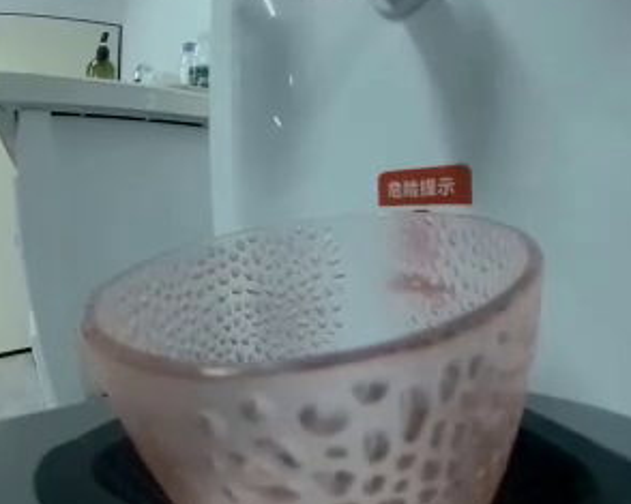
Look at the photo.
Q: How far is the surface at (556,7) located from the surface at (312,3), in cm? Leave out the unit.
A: 9.7
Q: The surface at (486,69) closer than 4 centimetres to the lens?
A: no
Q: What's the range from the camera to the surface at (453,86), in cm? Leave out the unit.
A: 8.5
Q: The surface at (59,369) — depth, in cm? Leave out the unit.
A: 44.4
